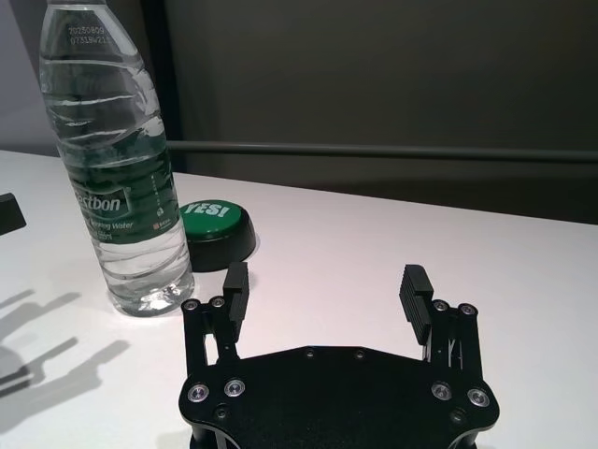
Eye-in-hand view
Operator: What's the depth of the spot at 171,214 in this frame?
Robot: 24.3 centimeters
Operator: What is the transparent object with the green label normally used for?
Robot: It is normally used for holding drinking water.
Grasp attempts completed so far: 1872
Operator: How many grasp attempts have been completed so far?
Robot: 1872 grasp attempts
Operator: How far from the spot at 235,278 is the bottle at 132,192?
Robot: 10.0 centimeters
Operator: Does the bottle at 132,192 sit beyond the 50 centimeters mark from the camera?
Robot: no
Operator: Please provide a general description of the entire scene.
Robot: A black two-fingered gripper extends over a white surface from the bottom of the view. To the left stand a clear plastic bottle with a green label and, behind it, a round green button with a black base marked "YES!". A dark panel forms the background, and shadows fall across the left side of the surface.
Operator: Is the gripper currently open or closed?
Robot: The gripper is open.
